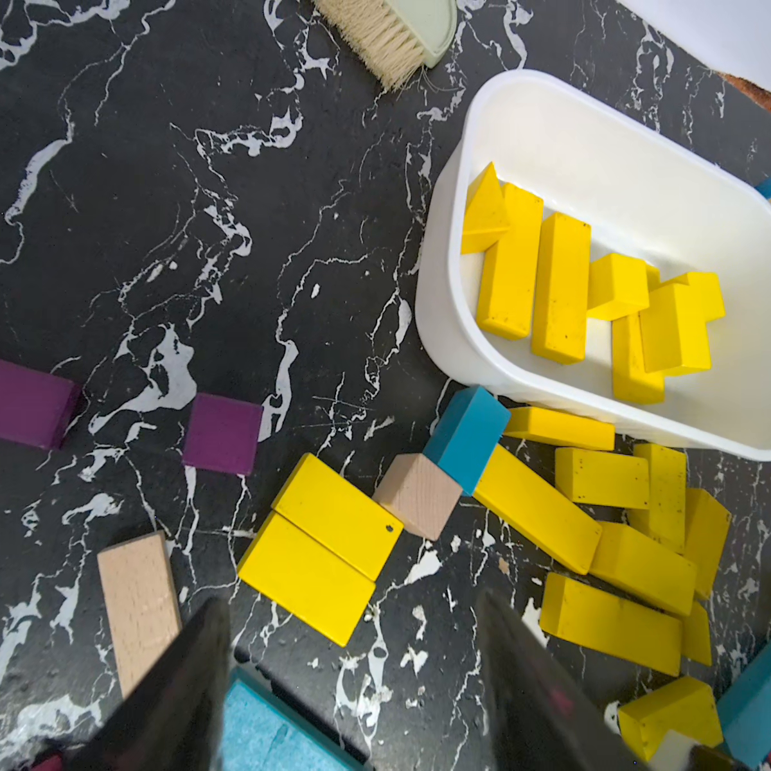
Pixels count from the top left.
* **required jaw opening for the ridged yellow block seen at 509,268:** 0.034 metres.
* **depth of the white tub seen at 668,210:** 0.289 metres.
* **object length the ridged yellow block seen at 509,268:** 0.093 metres.
